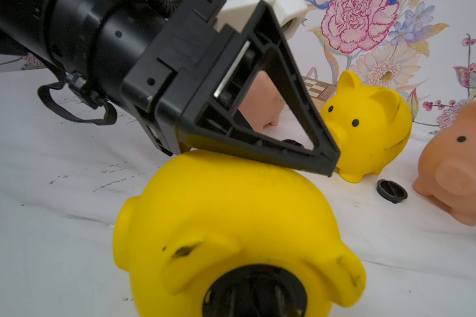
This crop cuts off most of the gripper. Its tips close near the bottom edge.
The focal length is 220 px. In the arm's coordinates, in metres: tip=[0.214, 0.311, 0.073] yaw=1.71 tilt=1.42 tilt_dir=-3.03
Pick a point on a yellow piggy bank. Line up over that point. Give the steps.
Yellow piggy bank: pixel (367, 114)
Spot straight below the gripper: (255, 302)
Offset right in the picture: about 0.117 m
Offset up in the picture: about 0.181 m
Picture right, in the arm's axes = (cos(yaw), sin(yaw)) = (cos(1.71), sin(1.71)) = (-0.139, 0.990)
Picture up, in the arm's axes = (-sin(yaw), cos(yaw)) = (-0.990, -0.139)
Move = offset right * picture right + offset up * picture up = 0.117 * (-0.139, 0.990) + 0.181 * (-0.990, -0.139) = (-0.195, 0.091) m
Goal = tip + move = (0.214, 0.311) + (-0.195, 0.091) = (0.019, 0.402) m
Distance to move = sqrt((-0.195)^2 + 0.091^2) = 0.215 m
Lined up to begin with (within 0.02 m)? 0.215 >= 0.02, so no
